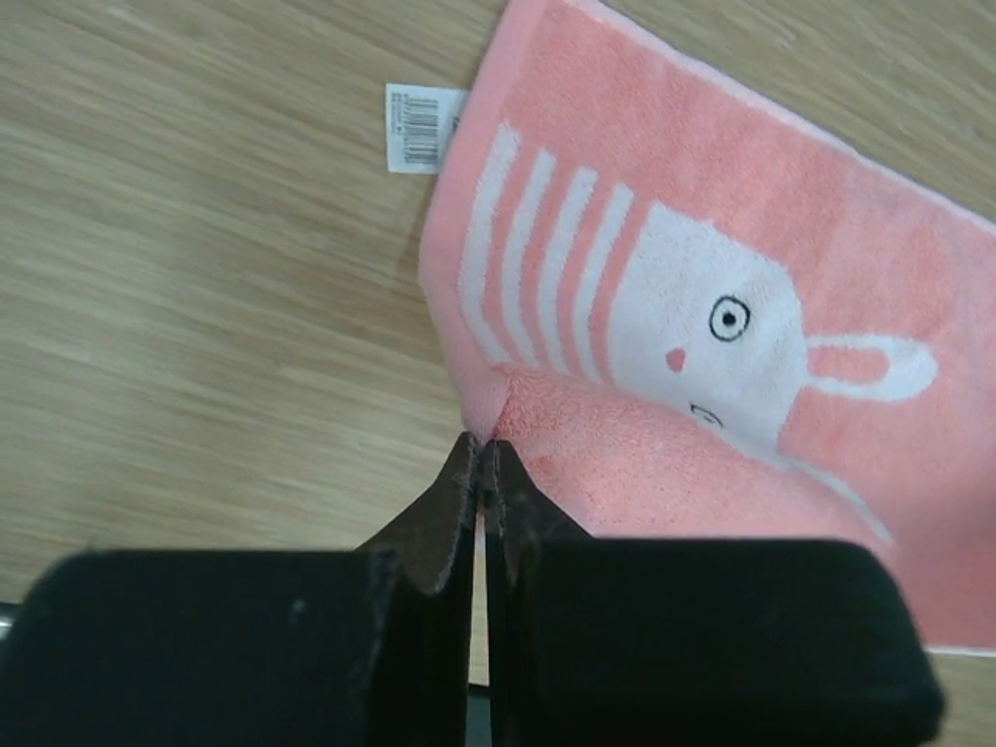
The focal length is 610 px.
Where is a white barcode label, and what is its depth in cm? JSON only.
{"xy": [420, 115], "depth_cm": 22.4}
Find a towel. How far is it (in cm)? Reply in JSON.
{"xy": [721, 326], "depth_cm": 26.9}
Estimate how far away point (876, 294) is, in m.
0.28
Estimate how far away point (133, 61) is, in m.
0.20
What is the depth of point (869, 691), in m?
0.03
